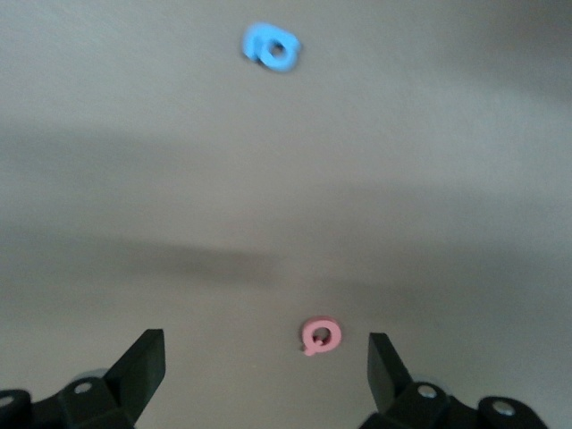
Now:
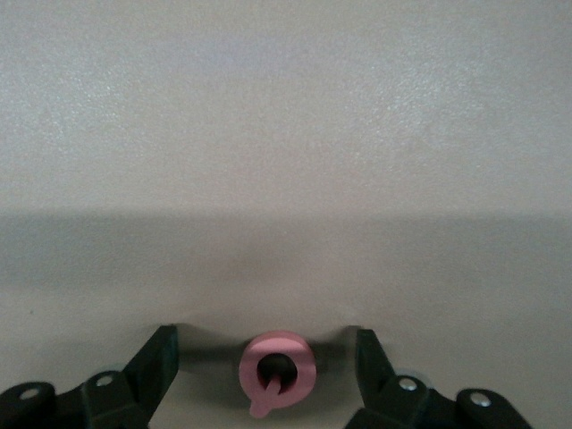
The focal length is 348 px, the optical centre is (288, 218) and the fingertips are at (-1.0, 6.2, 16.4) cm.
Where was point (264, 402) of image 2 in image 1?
[313, 348]
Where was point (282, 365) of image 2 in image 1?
[323, 332]
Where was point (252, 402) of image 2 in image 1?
[308, 348]
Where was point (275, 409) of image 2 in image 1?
[318, 352]
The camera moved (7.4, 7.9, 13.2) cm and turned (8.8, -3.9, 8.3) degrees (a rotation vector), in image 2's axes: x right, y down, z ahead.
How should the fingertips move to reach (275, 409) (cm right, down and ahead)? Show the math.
Same point in image 1: (318, 352)
Lens distortion: small
Without the rotation = (318, 352) rotated by (-8.8, 3.9, -8.3) degrees = (370, 411)
Disparity in x = 370 - 275 = 95 px
Pixels from centre = 370 - 288 = 82 px
Depth = (focal length * move right - pixels from centre * move ahead) / disparity = (348 * 7.4 - 82 * 13.2) / 95 = (2575.2 - 1082.4) / 95 = 1492.8 / 95 = 15.7 cm
Right of the camera = (x - centre x) * depth / focal length = (275 - 288) * 15.7 / 348 = -0.6 cm
Down from the camera = (y - centre y) * depth / focal length = (409 - 218) * 15.7 / 348 = 8.6 cm
From the fingertips = (right, down, depth) - fingertips = (-0.6, 8.6, 15.7) - (-1.0, 6.2, 16.4) = (0.4, 2.4, -0.7) cm
Is that point where the fingertips would close? no
